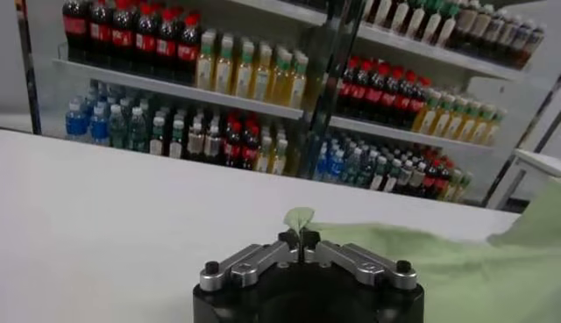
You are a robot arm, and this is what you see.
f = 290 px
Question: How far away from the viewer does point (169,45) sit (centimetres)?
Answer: 100.1

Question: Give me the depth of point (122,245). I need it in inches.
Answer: 11.5

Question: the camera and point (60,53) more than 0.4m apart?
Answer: yes

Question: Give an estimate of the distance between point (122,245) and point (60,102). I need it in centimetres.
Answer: 112.6

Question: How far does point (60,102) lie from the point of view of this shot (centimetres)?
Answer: 111.0

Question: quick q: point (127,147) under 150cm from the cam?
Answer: yes

